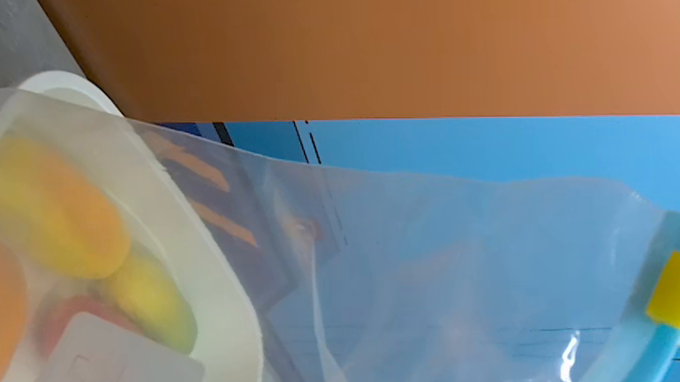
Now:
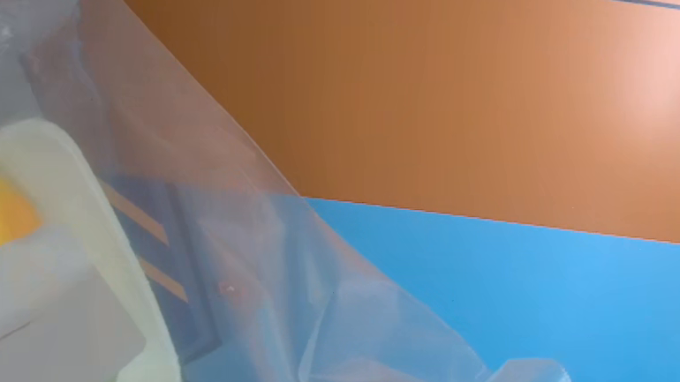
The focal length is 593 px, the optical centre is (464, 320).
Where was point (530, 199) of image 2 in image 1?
[609, 86]
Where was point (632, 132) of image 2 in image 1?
out of view
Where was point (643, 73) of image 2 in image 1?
out of view
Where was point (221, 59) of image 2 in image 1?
out of view
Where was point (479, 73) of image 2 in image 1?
out of view
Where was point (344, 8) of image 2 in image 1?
out of view
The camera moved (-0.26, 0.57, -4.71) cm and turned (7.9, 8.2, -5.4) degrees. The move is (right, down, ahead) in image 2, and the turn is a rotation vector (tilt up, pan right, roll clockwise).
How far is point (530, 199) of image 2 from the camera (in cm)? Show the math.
Match in image 1: (609, 86)
Lens distortion: small, but non-square pixels can throw off triangulation
Estimated depth ≈ 55.1 cm
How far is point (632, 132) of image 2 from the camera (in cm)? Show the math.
Match in image 1: out of view, so can't triangulate
Estimated depth ≈ 49.6 cm
